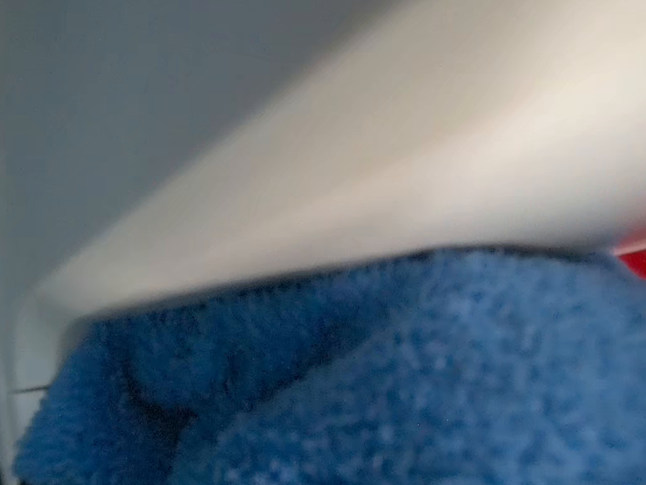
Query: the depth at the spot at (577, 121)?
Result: 4.6 centimeters
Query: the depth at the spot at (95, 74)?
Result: 5.7 centimeters
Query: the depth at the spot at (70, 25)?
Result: 6.0 centimeters
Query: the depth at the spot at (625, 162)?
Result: 5.0 centimeters
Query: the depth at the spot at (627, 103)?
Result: 4.5 centimeters
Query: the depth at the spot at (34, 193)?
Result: 6.3 centimeters
